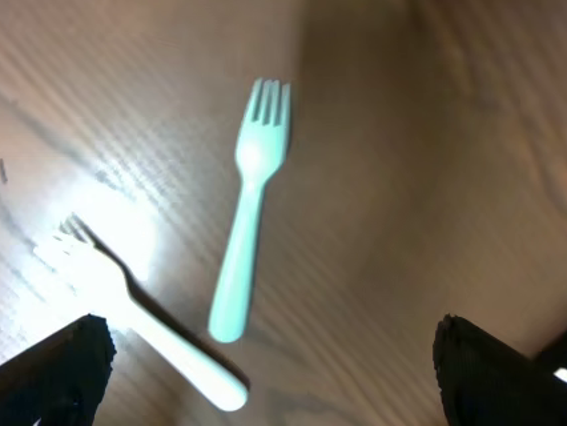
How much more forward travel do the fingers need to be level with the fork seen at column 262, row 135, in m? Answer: 0.152 metres ahead.
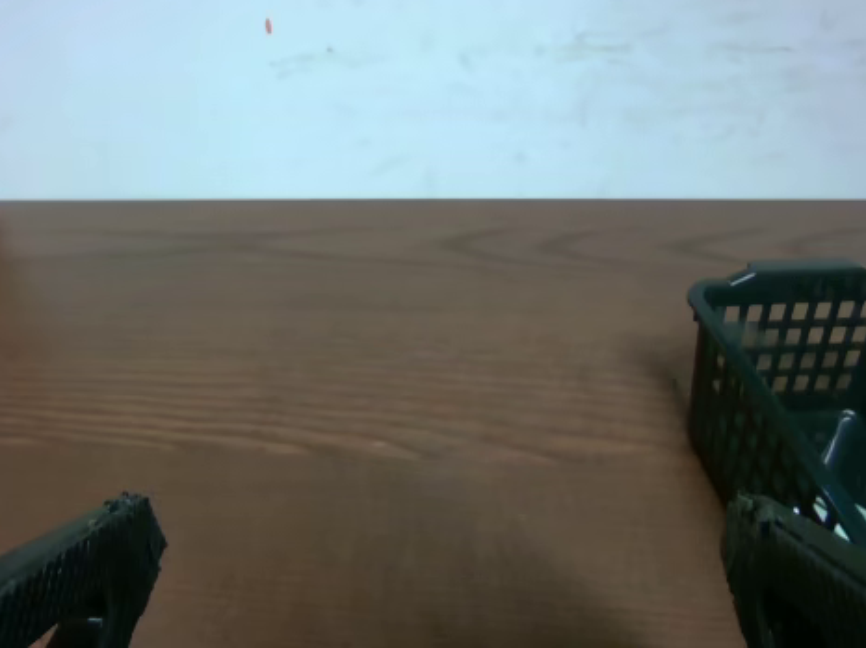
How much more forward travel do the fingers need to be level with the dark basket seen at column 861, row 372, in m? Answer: 0.207 metres ahead.
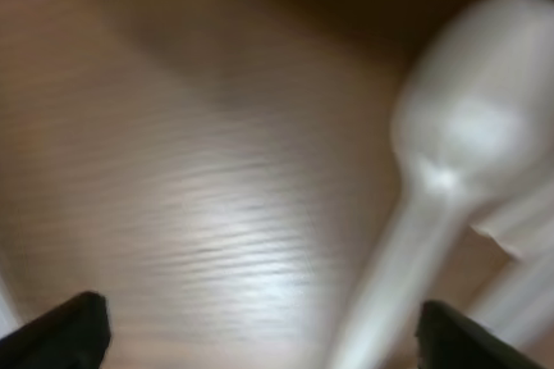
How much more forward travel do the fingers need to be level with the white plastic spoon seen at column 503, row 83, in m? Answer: 0.070 metres ahead.
